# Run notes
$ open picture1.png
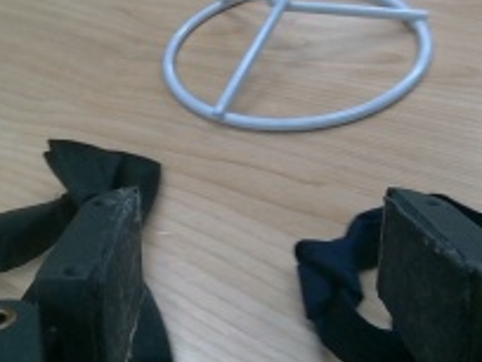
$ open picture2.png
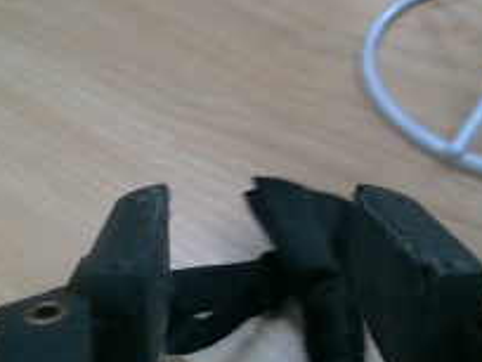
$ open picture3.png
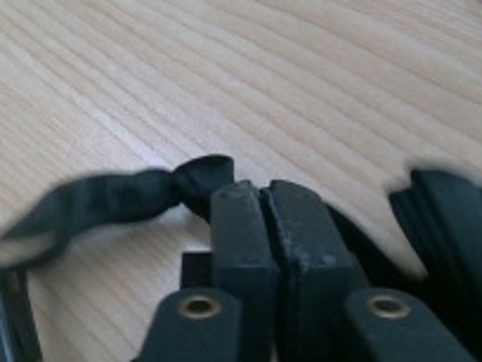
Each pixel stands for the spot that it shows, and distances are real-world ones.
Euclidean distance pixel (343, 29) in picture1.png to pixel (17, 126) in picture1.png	0.179 meters.
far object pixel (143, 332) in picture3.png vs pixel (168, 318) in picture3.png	Pixel (143, 332) in picture3.png.
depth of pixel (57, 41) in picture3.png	0.149 meters.
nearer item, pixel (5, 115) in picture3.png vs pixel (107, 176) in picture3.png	Pixel (107, 176) in picture3.png.
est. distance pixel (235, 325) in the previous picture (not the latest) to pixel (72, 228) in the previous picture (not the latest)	0.076 meters.
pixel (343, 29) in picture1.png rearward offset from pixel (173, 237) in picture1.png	0.088 meters.
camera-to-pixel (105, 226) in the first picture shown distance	0.086 meters.
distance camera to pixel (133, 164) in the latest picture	0.125 meters.
